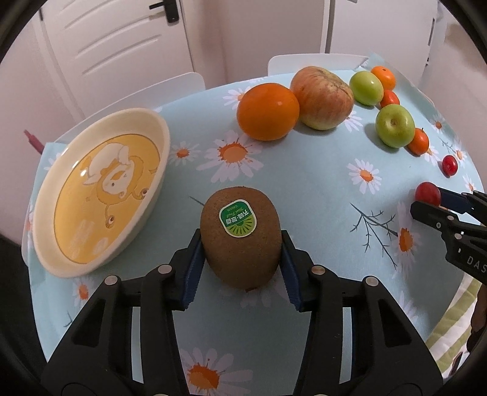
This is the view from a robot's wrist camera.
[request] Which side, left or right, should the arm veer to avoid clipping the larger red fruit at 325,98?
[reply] left
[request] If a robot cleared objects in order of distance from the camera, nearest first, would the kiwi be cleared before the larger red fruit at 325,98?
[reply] yes
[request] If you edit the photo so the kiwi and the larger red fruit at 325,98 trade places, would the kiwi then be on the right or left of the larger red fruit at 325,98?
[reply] right
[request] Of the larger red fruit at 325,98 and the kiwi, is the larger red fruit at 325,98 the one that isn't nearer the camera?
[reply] yes
